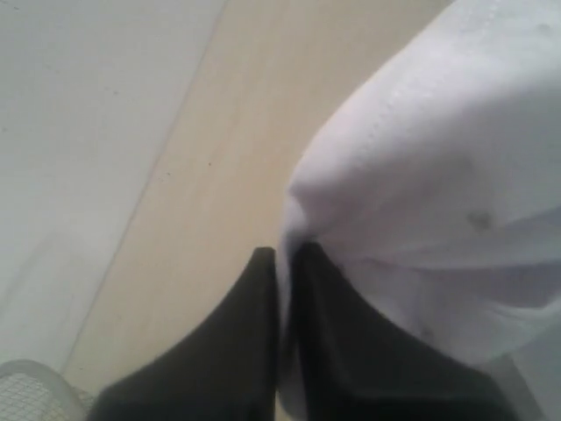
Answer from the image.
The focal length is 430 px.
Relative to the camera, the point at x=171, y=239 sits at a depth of 28.0 centimetres.
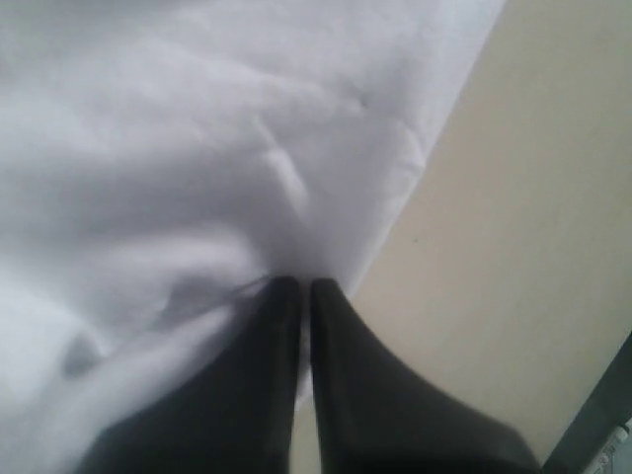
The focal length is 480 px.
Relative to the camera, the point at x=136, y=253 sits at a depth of 11.0 centimetres.
